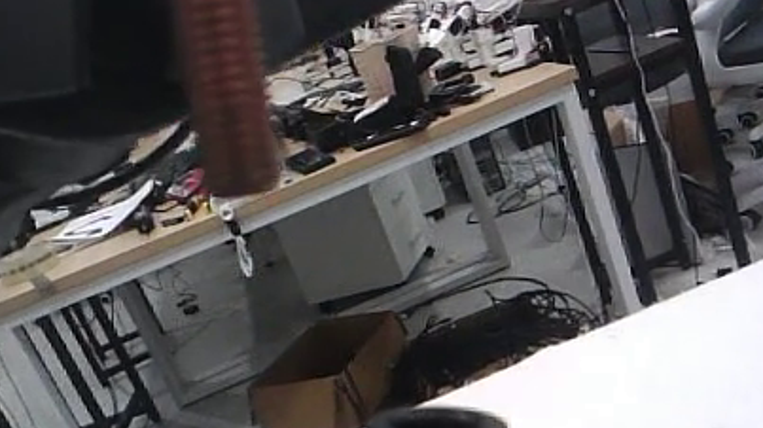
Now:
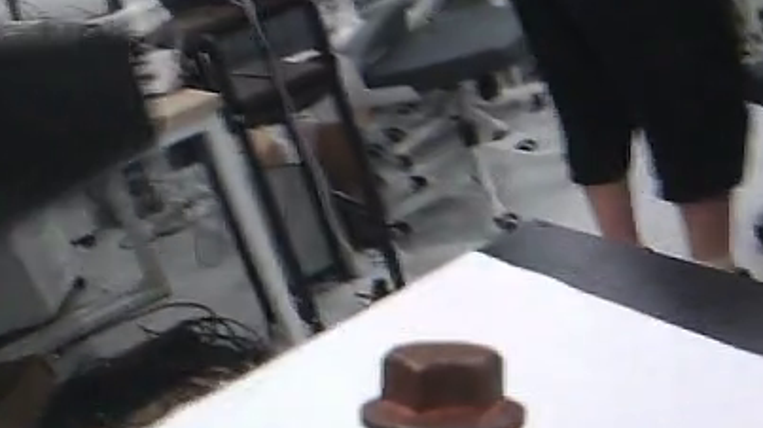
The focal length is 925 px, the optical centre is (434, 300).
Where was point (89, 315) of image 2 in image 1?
[437, 281]
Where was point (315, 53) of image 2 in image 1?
[673, 30]
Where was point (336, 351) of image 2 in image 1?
[705, 307]
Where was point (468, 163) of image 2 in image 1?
out of view
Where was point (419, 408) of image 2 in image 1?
moved
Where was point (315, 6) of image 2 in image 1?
out of view
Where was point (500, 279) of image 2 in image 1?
out of view
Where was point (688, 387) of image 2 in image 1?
out of view
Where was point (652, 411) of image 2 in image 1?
out of view
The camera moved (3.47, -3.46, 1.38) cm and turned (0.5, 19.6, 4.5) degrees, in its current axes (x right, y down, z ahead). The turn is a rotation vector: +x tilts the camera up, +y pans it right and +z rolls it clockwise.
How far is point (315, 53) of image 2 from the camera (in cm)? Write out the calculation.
Same point in image 1: (673, 30)
Lens distortion: small
Corrected for the turn = (673, 30) rotated by (-0.5, -19.6, -4.5) degrees = (330, 40)
Disparity in x = 330 - 315 = 15 px
Pixels from centre = 330 - 434 = -104 px
Depth = (focal length × move right - pixels from centre × move ahead) / disparity = (925 × 3.47 - (-104) × 1.38) / 15 = (3209.75 - (-143.52)) / 15 = 3353.27 / 15 = 223.6 cm
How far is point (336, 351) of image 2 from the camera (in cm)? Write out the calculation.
Same point in image 1: (705, 307)
Lens distortion: small
Corrected for the turn = (705, 307) rotated by (-0.5, -19.6, -4.5) degrees = (381, 306)
Disparity in x = 381 - 336 = 45 px
Pixels from centre = 381 - 434 = -53 px
Depth = (focal length × move right - pixels from centre × move ahead) / disparity = (925 × 3.47 - (-53) × 1.38) / 45 = (3209.75 - (-73.14)) / 45 = 3282.89 / 45 = 73.0 cm
